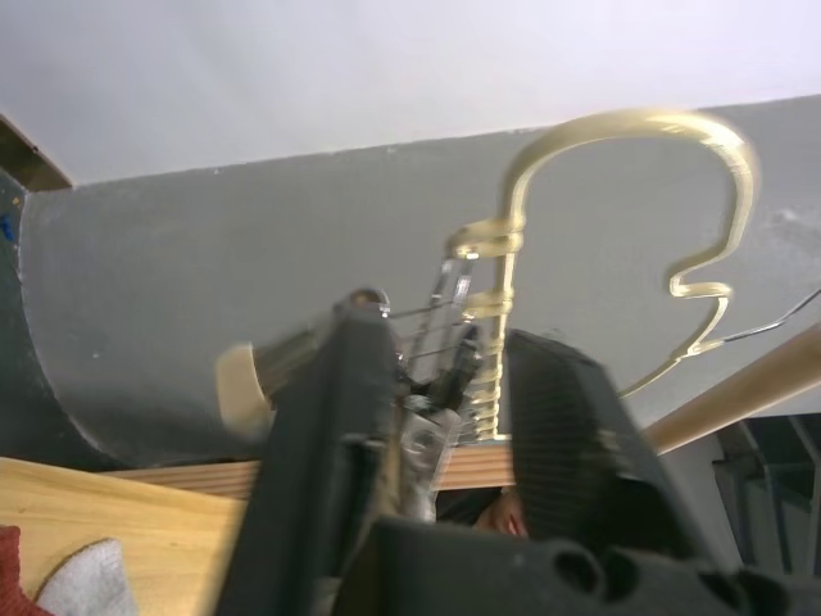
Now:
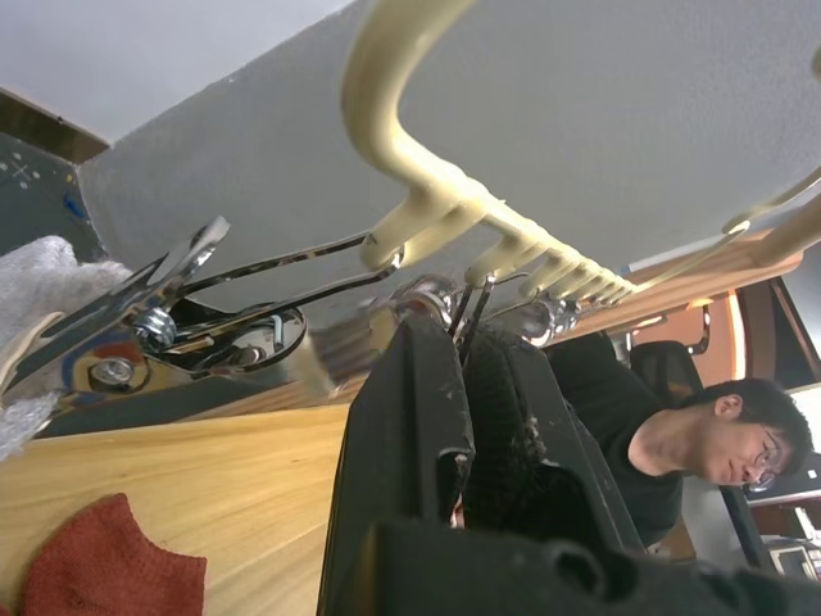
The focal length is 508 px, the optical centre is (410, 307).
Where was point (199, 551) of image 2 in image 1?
[60, 612]
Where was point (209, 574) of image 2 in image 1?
out of view
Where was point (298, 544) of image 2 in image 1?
out of view
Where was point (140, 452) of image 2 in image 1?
[44, 491]
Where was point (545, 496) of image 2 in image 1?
on the gripper
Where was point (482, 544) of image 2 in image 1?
on the gripper
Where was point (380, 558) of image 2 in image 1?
on the gripper
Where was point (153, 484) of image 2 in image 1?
[44, 527]
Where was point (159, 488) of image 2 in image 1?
[48, 533]
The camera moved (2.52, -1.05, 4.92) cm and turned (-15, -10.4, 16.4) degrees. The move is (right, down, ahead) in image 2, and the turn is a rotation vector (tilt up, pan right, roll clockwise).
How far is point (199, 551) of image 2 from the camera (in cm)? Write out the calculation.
Match in image 1: (60, 612)
Lens distortion: small
With the camera's turn undone = (60, 612) rotated by (15, 10.4, -16.4) degrees = (274, 493)
Parallax in x = 274 − 199 = 75 px
Pixels from centre = 274 − 410 = -136 px
Depth = (focal length × move right − pixels from centre × move ahead) / parallax = (508 × 2.52 − (-136) × 4.92) / 75 = (1280.16 − (-669.12)) / 75 = 1949.28 / 75 = 26.0 cm
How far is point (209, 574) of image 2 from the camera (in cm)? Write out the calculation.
Match in image 1: out of view, so can't triangulate
Depth ≈ 26.1 cm
